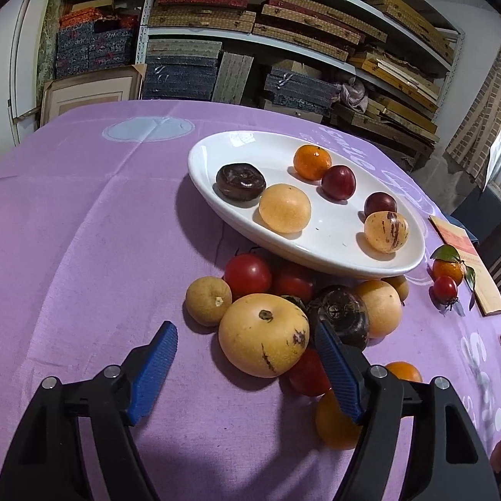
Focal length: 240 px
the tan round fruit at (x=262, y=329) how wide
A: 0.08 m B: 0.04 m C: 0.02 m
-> B
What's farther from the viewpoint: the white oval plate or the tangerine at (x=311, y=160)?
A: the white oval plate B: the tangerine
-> B
